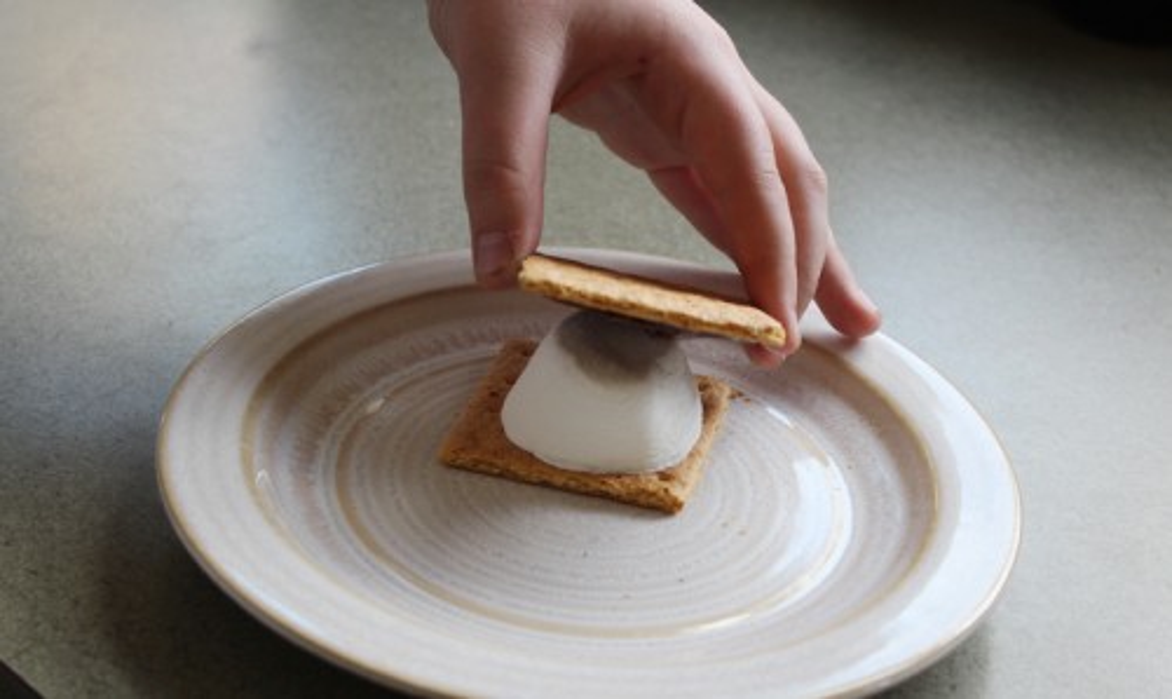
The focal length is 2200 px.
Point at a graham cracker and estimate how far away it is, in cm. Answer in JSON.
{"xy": [526, 467], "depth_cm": 54.6}
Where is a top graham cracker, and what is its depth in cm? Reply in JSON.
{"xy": [648, 301], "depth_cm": 51.6}
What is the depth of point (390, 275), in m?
0.61
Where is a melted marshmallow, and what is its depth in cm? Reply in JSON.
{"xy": [605, 397], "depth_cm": 55.4}
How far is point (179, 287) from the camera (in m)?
0.65
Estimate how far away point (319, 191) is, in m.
0.72
